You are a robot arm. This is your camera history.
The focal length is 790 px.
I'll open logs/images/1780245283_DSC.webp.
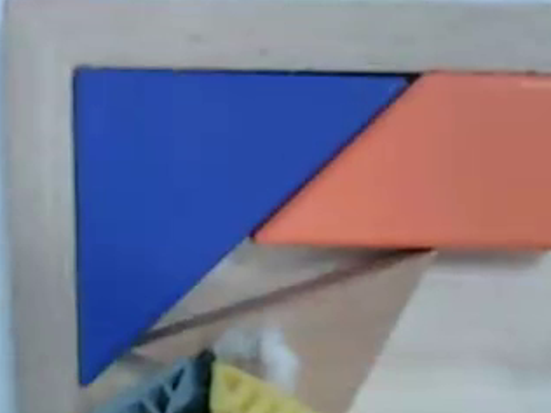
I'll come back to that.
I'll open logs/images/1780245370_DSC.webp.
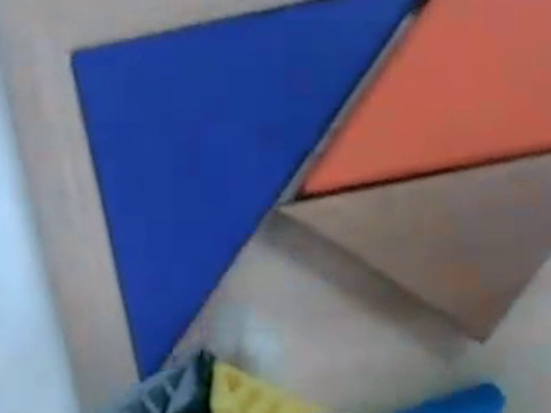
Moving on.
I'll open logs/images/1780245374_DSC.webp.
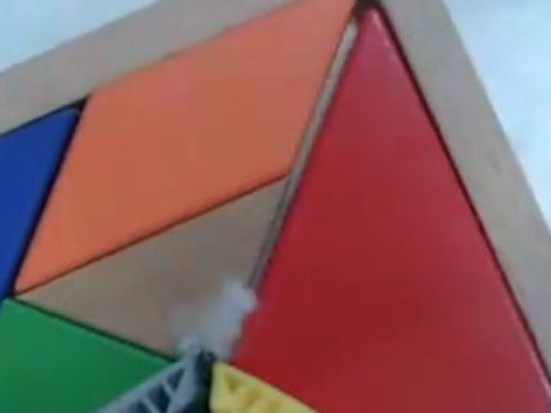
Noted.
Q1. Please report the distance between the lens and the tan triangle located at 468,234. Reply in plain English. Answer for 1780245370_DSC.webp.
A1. The photo places the tan triangle located at 468,234 at a depth of 4 in.

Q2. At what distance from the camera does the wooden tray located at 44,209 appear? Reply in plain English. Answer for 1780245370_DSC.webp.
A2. In camera coordinates, the wooden tray located at 44,209 has a depth of 4 in.

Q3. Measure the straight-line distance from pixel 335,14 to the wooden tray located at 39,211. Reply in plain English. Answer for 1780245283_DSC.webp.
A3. A string stretched from pixel 335,14 to the wooden tray located at 39,211 would measure 2 in.

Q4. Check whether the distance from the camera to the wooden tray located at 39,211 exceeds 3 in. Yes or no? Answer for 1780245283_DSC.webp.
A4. yes

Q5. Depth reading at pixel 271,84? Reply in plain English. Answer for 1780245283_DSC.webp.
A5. The photo places pixel 271,84 at a depth of 4 in.

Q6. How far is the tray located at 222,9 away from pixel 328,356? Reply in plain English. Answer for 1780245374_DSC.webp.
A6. A string stretched from the tray located at 222,9 to pixel 328,356 would measure 2 in.

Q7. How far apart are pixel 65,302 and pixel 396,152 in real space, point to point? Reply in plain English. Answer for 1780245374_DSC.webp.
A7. The estimated distance from pixel 396,152 to pixel 65,302 is 2 in.

